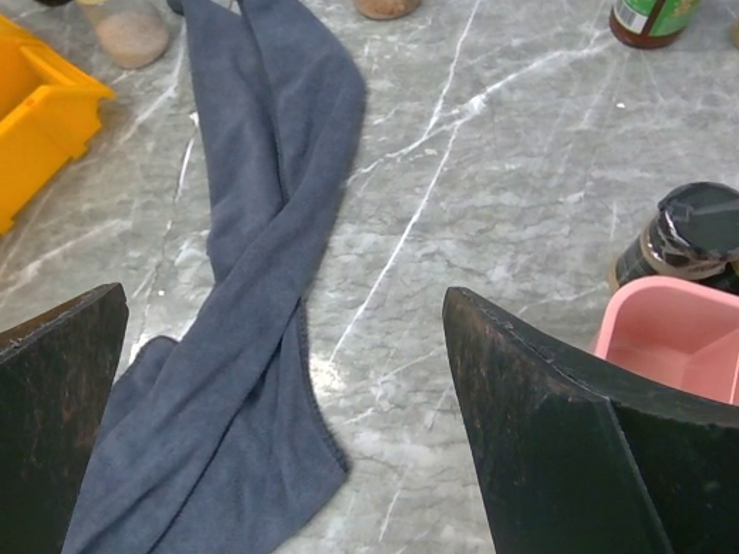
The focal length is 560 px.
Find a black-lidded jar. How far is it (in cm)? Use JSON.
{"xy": [694, 235], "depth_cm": 26.0}
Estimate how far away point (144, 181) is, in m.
0.47
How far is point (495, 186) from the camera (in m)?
0.40
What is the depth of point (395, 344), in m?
0.37
